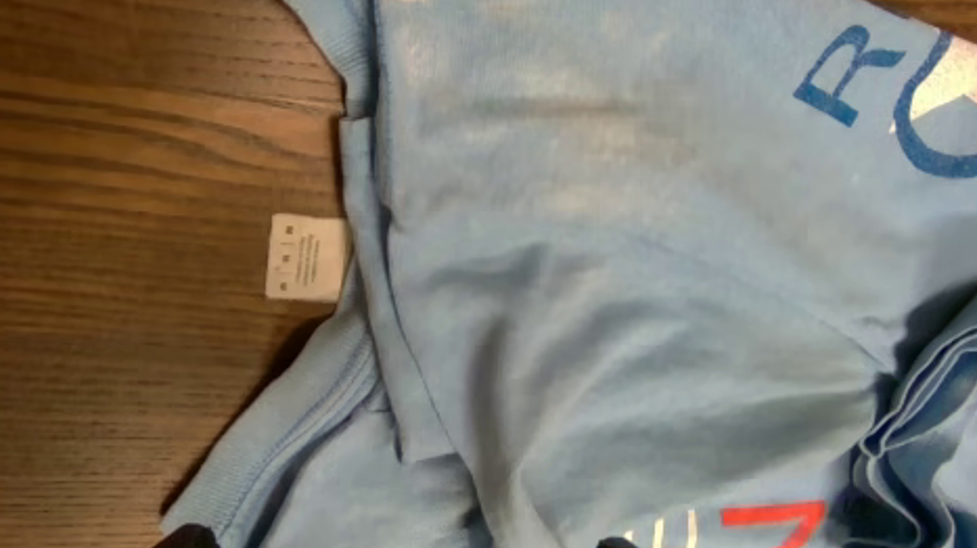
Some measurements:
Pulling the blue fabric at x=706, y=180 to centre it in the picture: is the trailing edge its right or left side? right
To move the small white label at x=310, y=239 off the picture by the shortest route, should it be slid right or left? left
